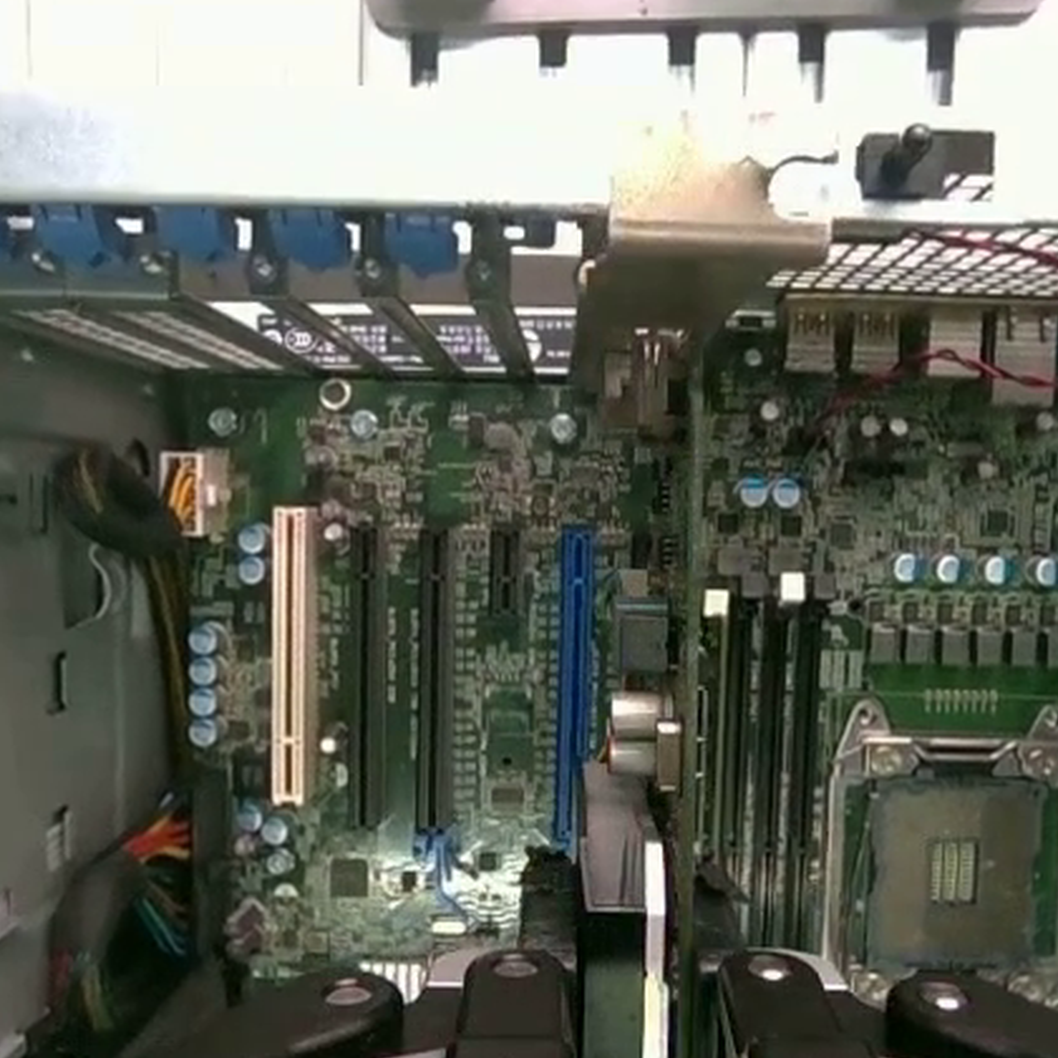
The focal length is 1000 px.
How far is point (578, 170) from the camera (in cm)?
14.0
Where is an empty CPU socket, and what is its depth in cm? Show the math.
Location: (955, 847)
Edge pixels: (876, 870), (1039, 875)
Span in pixels = √((1039 - 876)² + (875 - 870)²) = 163 px
Real span ≈ 5.0 cm
Distance from the camera = focal length × real span / span in pixels = 1000 × 5.0 / 163 = 30.7 cm
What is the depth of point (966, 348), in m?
0.26
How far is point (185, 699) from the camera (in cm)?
29.4
